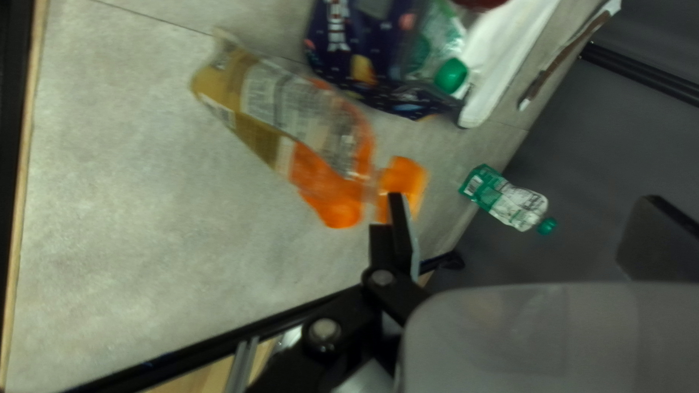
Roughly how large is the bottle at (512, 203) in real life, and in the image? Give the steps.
Physical size: about 15.9 cm
Edges: (466, 178), (555, 226)
Apparent size = sqrt((555 - 466)^2 + (226 - 178)^2) = 101 px
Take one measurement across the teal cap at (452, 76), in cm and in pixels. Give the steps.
Physical size: about 2.4 cm
Edges: (440, 67), (461, 83)
Apparent size = sqrt((461 - 440)^2 + (83 - 67)^2) = 26 px
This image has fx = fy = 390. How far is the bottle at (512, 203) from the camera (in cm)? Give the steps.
Distance from the camera = focal length * physical size / apparent size = 390 * 15.9 / 101 = 61.4 cm
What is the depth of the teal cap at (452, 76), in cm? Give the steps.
Distance from the camera = focal length * physical size / apparent size = 390 * 2.4 / 26 = 36.0 cm
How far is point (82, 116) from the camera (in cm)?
21.1
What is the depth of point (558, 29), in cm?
58.9
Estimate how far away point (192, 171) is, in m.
0.281
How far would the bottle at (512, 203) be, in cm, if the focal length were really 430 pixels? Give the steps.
Distance from the camera = focal length * physical size / apparent size = 430 * 15.9 / 101 = 67.7 cm
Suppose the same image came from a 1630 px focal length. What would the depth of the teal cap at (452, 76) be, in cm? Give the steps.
Distance from the camera = focal length * physical size / apparent size = 1630 * 2.4 / 26 = 150.5 cm
